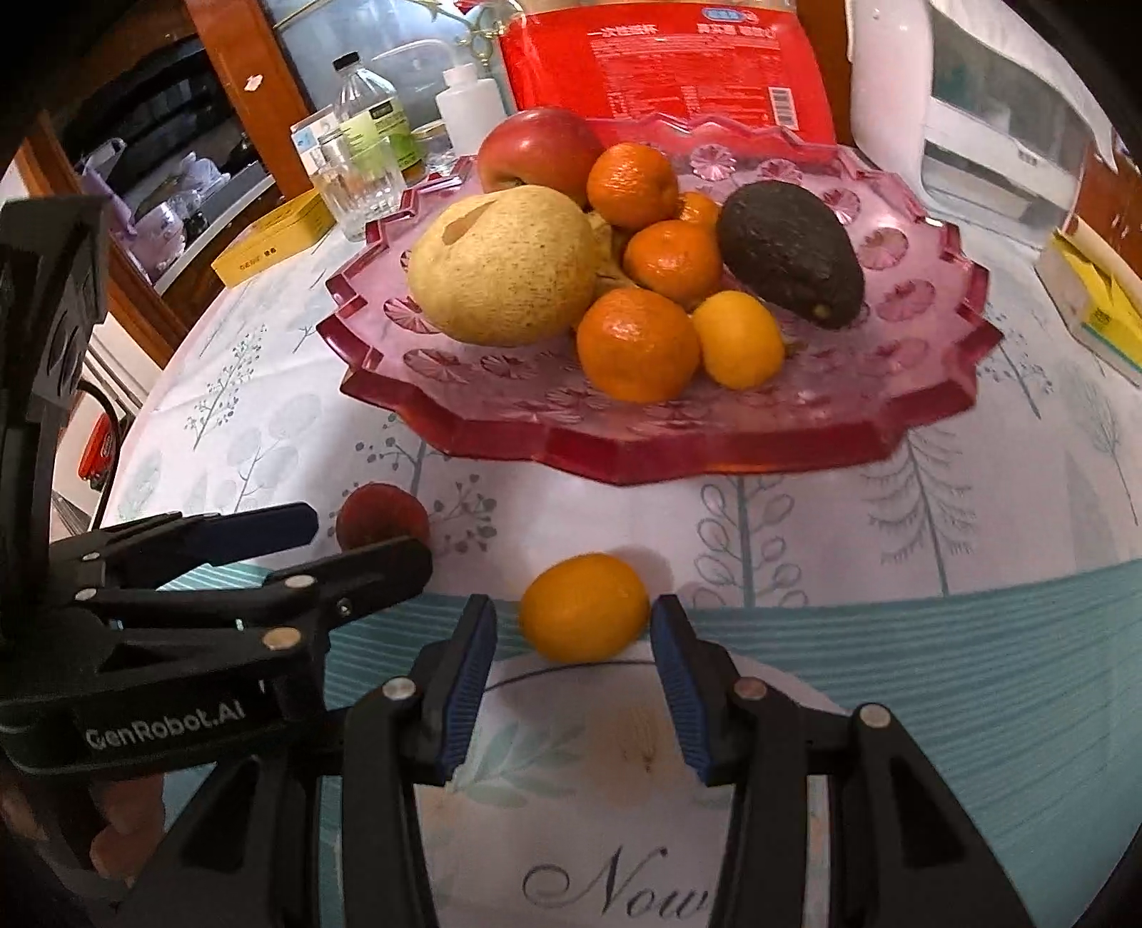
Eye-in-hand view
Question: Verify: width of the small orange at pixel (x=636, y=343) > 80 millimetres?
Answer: No.

